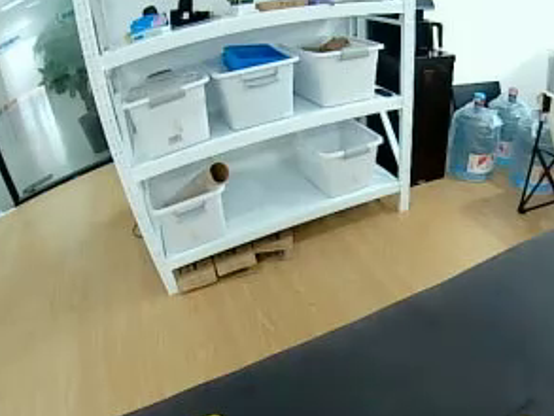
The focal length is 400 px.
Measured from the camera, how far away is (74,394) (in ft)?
4.033

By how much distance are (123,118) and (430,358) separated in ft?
4.191

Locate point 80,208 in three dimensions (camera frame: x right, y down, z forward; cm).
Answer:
(-128.5, -4.5, 236.8)

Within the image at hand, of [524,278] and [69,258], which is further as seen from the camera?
[69,258]

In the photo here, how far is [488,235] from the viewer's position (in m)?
1.566

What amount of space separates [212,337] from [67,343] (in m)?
0.678

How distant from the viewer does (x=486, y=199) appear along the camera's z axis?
178.8 centimetres

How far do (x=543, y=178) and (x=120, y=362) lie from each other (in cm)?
204.2

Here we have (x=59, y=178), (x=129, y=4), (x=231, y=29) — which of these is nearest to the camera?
(x=231, y=29)

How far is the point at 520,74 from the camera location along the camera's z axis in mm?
2141

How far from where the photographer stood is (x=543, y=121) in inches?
56.22

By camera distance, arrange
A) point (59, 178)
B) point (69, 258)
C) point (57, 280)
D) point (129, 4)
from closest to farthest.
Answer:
point (129, 4) < point (57, 280) < point (69, 258) < point (59, 178)

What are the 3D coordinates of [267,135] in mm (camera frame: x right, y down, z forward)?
(-40, -261, 1418)

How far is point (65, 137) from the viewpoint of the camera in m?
2.649

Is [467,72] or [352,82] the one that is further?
[467,72]

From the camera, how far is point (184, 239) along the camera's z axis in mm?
1541

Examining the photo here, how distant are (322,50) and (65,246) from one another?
168.0 centimetres

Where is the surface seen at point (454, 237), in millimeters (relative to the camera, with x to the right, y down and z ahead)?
(759, 113, 1587)

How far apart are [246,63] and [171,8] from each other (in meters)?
0.478

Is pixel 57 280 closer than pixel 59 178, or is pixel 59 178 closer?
pixel 57 280

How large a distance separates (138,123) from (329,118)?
0.690 meters

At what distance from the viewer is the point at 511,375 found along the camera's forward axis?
1.057 feet

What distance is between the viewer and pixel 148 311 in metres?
1.527
